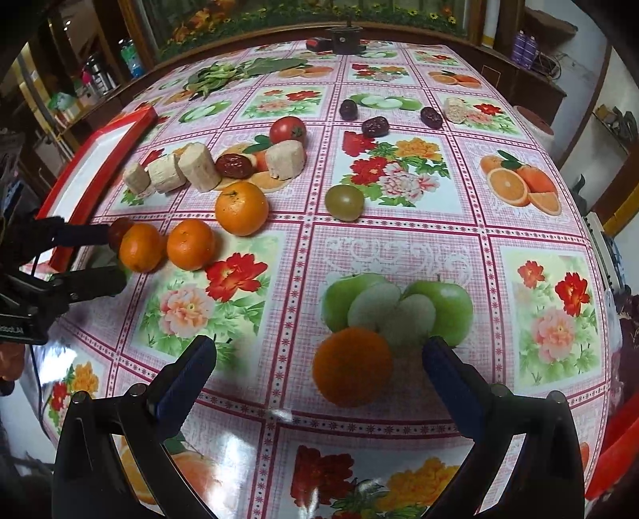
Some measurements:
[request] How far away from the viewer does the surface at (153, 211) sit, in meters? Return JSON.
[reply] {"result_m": 0.184}
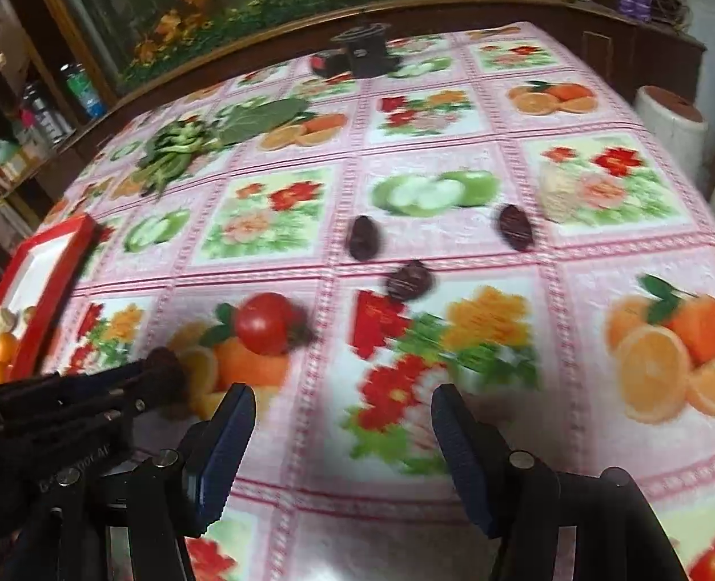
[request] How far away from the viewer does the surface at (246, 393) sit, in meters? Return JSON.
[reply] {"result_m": 0.105}
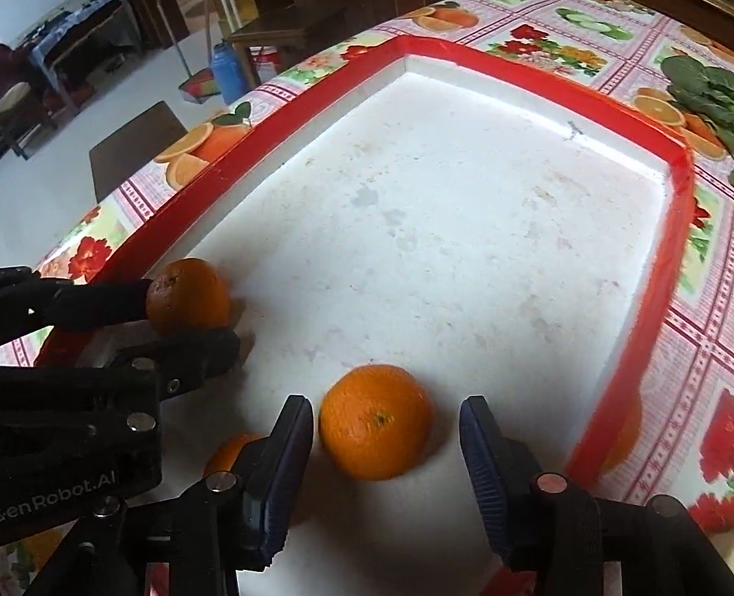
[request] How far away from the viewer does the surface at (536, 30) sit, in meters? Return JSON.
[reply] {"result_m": 0.283}
